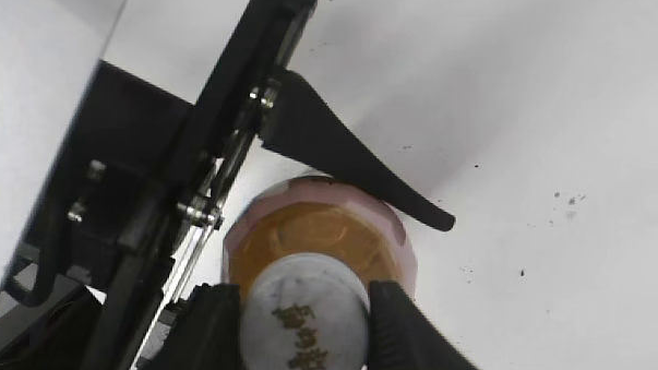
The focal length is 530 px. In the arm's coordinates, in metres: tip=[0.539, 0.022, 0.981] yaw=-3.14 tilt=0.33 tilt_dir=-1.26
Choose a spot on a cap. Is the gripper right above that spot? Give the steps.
Cap: at (306, 327)
Where the gripper would land: (306, 323)
Error right in the picture ≈ 0.002 m
Error up in the picture ≈ 0.003 m
Picture right, in the arm's axes = (cos(yaw), sin(yaw)) = (cos(-3.14), sin(-3.14)) = (-1.000, -0.002)
Picture up, in the arm's axes = (-sin(yaw), cos(yaw)) = (0.002, -1.000)
Move = error right * picture right + error up * picture up = 0.002 * (-1.000, -0.002) + 0.003 * (0.002, -1.000) = (-0.002, -0.003) m
Target = tip + move = (0.539, 0.022) + (-0.002, -0.003) = (0.537, 0.019) m
Length of the move = sqrt((-0.002)^2 + (-0.003)^2) = 0.004 m
Lined up (within 0.02 m)? 0.004 < 0.02, so yes
